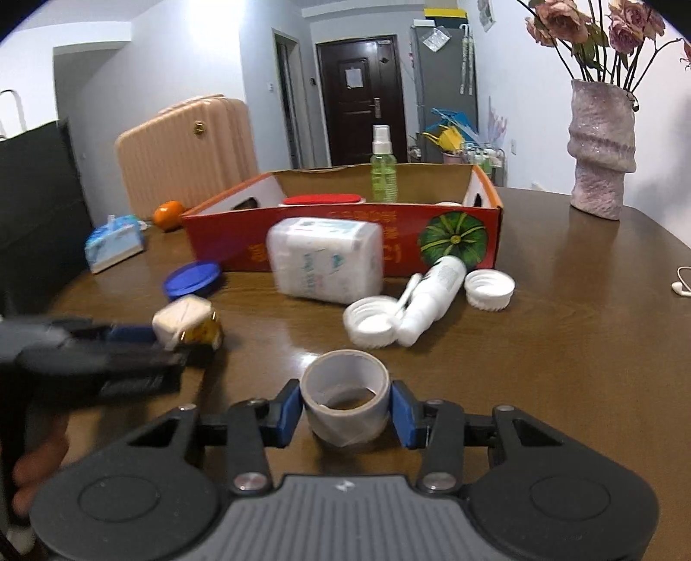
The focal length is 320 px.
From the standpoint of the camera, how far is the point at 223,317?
268 millimetres

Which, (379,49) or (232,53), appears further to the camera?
(379,49)

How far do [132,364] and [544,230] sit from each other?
18.07 inches

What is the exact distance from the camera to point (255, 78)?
2324mm

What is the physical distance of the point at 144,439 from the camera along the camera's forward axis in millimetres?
68

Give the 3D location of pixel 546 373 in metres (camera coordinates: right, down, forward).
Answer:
(0.128, 0.040, 0.175)

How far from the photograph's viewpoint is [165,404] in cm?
18.6

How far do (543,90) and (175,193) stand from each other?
140.1 cm

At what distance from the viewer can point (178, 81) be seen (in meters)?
2.133

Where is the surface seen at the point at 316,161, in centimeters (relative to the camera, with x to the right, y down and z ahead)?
(-42.7, -207.3, 407.9)

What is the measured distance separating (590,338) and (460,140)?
8.126 feet

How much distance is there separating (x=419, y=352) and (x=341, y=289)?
0.078 m

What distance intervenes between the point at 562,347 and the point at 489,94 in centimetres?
247.1

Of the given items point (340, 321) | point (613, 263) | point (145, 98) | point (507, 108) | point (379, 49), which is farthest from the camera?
point (379, 49)

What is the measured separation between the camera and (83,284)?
15.75 inches

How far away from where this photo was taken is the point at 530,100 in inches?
42.66

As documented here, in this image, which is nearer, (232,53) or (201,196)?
(201,196)

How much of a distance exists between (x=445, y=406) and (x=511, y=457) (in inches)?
1.39

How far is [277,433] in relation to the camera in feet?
0.307

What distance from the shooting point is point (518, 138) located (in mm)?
1366

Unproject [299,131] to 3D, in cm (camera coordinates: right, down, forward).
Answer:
(-59.6, -224.2, 353.4)

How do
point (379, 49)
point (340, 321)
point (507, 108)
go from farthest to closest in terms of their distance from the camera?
point (379, 49) > point (507, 108) > point (340, 321)

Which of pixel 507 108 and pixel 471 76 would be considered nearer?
pixel 507 108
